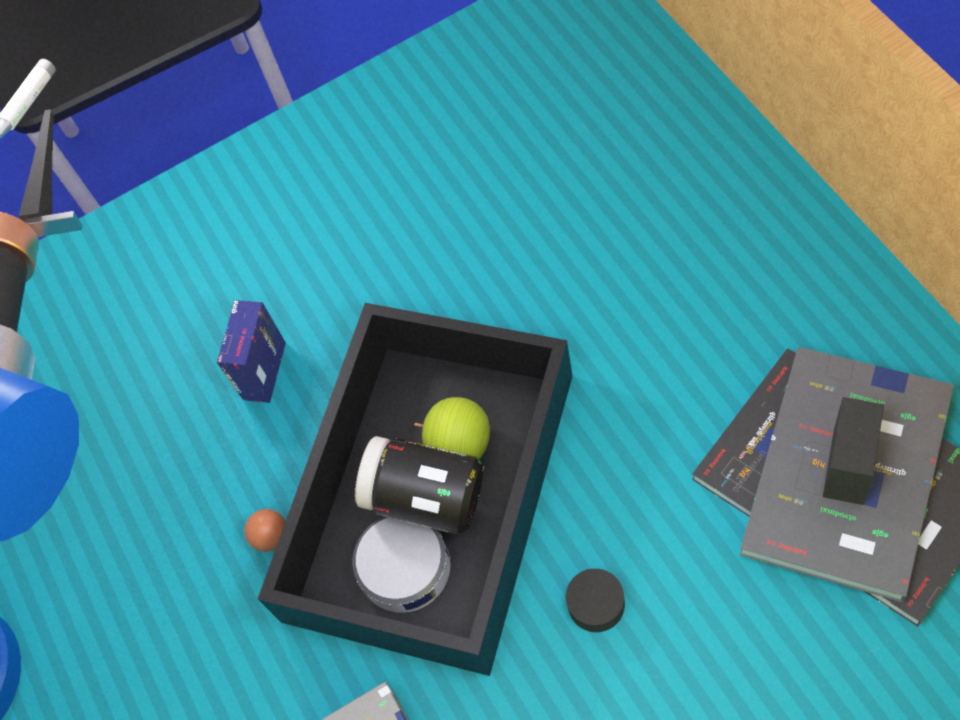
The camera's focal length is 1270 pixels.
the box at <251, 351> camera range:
120.4cm
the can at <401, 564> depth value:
113.0cm
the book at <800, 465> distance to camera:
112.7cm
